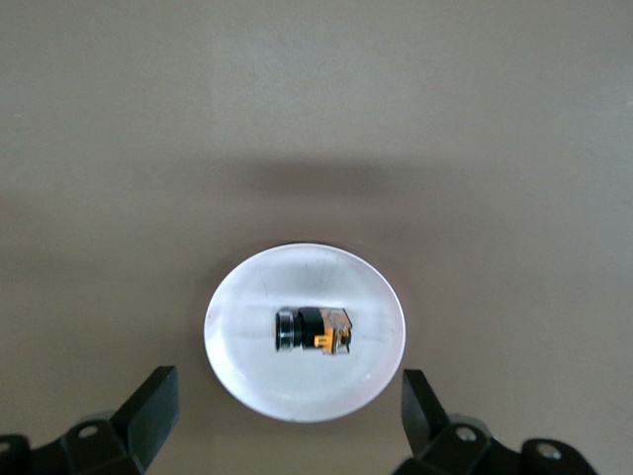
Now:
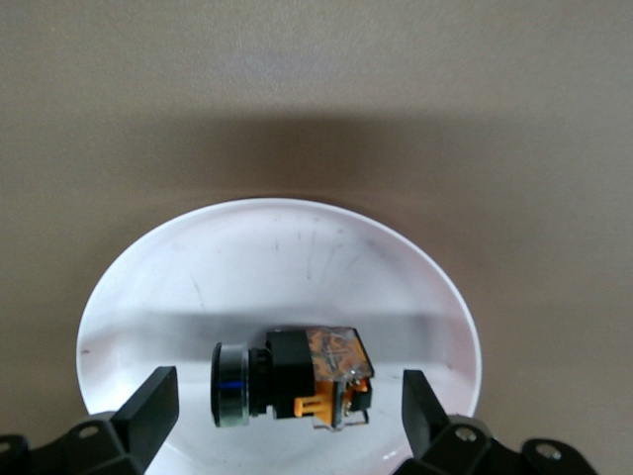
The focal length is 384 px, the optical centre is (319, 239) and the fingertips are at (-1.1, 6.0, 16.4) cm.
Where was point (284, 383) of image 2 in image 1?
[309, 330]
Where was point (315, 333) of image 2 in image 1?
[323, 309]
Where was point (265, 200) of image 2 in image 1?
[303, 244]
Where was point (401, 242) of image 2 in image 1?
[366, 266]
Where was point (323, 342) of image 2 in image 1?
[328, 313]
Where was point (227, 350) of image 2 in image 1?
[282, 315]
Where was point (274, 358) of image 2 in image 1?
[304, 319]
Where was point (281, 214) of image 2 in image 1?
[309, 250]
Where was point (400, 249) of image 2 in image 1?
[367, 270]
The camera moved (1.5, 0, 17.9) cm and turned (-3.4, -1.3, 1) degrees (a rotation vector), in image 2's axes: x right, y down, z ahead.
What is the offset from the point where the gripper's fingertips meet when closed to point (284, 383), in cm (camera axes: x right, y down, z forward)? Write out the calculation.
In image 1: (309, 330)
Lens distortion: small
Corrected for the turn = (309, 330) rotated by (3.4, 1.3, -1) degrees = (319, 306)
Disparity in y = 306 - 383 = -77 px
Pixels from centre = 306 - 239 = 67 px
Depth = (focal length · move down - pixels from centre · move ahead) / disparity = (384 · 0 - 67 · 17.9) / (-77) = (0 - 1199.3) / (-77) = -1199.3 / (-77) = 15.6 cm
Right of the camera = (x - centre x) · depth / focal length = (284 - 319) · 15.6 / 384 = -1.4 cm
Down from the camera = (y - centre y) · depth / focal length = (383 - 239) · 15.6 / 384 = 5.9 cm
From the fingertips = (right, down, depth) - fingertips = (-1.4, 5.9, 15.6) - (-1.1, 6.0, 16.4) = (-0.3, -0.1, -0.8) cm
Between the fingers? yes
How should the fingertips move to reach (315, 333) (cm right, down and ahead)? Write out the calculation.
In image 1: (323, 309)
Lens distortion: small
Corrected for the turn = (323, 309) rotated by (3.4, 1.3, -1) degrees = (333, 286)
Disparity in y = 286 - 333 = -47 px
Pixels from centre = 286 - 239 = 47 px
Depth = (focal length · move down - pixels from centre · move ahead) / disparity = (384 · 0 - 47 · 17.9) / (-47) = (0 - 841.3) / (-47) = -841.3 / (-47) = 17.9 cm
Right of the camera = (x - centre x) · depth / focal length = (315 - 319) · 17.9 / 384 = -0.2 cm
Down from the camera = (y - centre y) · depth / focal length = (333 - 239) · 17.9 / 384 = 4.4 cm
From the fingertips = (right, down, depth) - fingertips = (-0.2, 4.4, 17.9) - (-1.1, 6.0, 16.4) = (0.9, -1.6, 1.5) cm
Between the fingers? no
